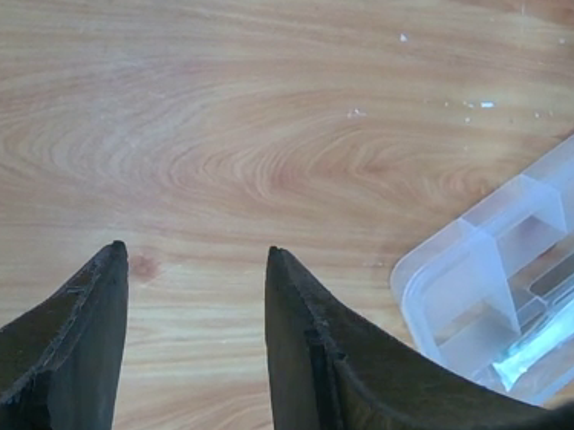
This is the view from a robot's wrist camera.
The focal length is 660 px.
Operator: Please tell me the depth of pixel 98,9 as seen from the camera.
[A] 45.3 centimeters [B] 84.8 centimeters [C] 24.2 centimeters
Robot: C
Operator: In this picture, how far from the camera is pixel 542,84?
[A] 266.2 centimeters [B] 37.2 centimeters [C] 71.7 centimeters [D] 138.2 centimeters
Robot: B
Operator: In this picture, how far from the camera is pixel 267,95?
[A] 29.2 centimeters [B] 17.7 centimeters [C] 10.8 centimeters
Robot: A
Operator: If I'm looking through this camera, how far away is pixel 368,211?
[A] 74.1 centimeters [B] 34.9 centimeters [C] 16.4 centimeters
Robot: B
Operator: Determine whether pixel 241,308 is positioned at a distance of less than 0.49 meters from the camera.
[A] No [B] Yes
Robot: B
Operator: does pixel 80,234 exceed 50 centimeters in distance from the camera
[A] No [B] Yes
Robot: A
